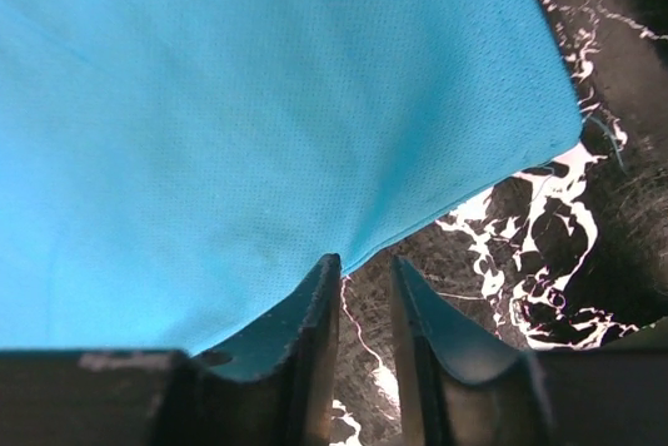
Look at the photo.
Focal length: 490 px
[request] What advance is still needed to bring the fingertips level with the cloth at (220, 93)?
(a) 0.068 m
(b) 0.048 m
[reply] (b)
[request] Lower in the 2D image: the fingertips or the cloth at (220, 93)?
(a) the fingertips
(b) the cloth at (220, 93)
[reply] (a)
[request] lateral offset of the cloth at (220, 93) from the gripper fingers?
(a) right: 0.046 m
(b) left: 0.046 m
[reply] (b)
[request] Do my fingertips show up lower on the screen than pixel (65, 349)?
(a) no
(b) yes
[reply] (a)
